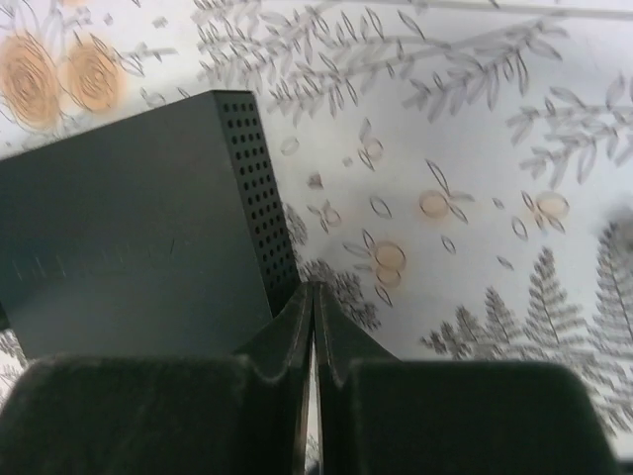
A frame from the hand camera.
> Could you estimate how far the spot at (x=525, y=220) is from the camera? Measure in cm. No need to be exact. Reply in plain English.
Looking through the camera, the spot at (x=525, y=220) is about 12 centimetres away.
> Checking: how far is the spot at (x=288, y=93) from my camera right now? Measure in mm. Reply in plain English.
Measured from the camera, the spot at (x=288, y=93) is 131 millimetres away.
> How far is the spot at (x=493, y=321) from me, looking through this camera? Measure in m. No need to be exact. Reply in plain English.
The z-distance from the camera to the spot at (x=493, y=321) is 0.13 metres.
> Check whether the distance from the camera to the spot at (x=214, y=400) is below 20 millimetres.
no
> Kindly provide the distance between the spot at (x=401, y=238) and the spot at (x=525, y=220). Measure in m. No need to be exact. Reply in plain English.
Straight-line distance, the spot at (x=401, y=238) to the spot at (x=525, y=220): 0.04 metres.
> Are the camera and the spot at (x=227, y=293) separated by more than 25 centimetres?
no
